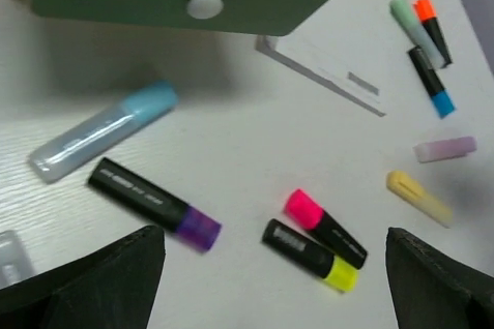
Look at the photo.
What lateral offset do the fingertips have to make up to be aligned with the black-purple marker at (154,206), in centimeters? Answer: Left by 9.5 centimeters
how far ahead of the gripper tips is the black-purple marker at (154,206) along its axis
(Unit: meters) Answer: 0.102 meters
